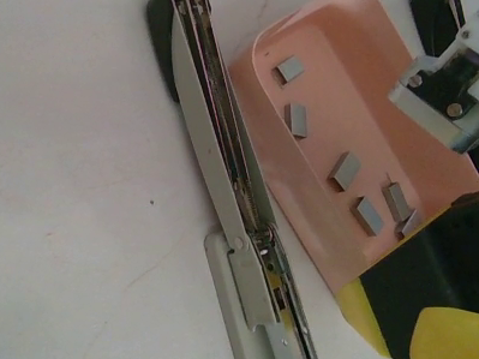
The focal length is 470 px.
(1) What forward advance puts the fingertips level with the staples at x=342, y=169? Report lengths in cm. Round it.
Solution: Approx. 20 centimeters.
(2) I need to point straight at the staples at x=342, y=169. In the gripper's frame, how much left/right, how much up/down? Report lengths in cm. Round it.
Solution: The sideways and vertical offset from the gripper's axis to the staples at x=342, y=169 is 11 centimeters right and 6 centimeters down.
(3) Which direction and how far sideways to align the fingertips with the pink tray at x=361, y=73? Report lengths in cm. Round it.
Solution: Roughly 13 centimeters right for the pink tray at x=361, y=73.
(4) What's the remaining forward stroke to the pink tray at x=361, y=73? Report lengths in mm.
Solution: 249 millimeters more.
